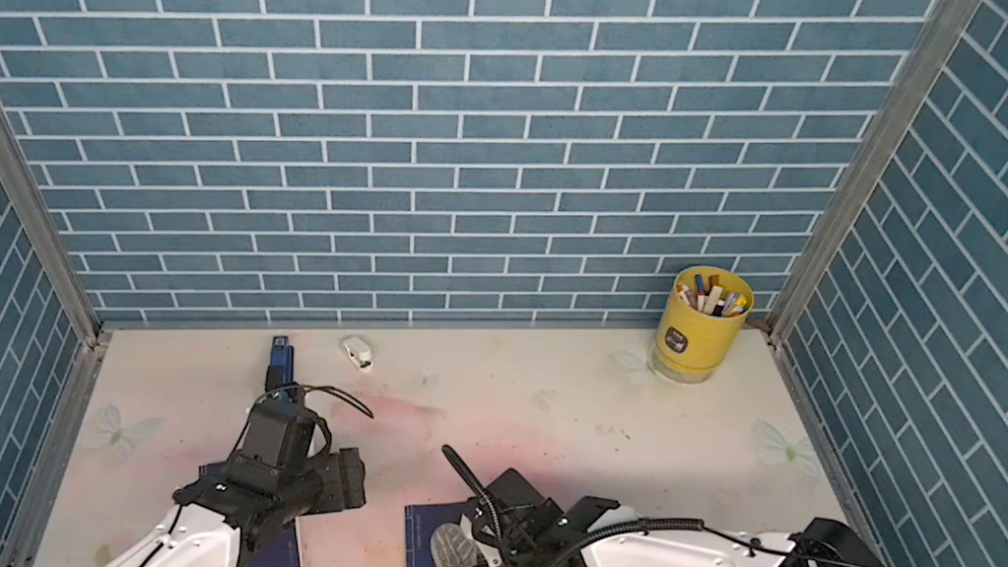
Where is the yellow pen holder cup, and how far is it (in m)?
(700, 332), 1.087 m
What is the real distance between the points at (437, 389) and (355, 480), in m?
0.376
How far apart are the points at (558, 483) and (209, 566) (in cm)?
60.7
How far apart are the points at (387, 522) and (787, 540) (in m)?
0.563
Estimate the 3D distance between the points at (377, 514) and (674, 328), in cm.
52.6
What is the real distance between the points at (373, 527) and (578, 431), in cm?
35.1
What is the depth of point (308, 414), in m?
0.714
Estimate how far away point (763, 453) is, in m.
1.095
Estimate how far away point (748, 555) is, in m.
0.531
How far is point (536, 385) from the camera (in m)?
1.157
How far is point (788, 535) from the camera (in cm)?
52.8
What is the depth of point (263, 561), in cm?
90.2
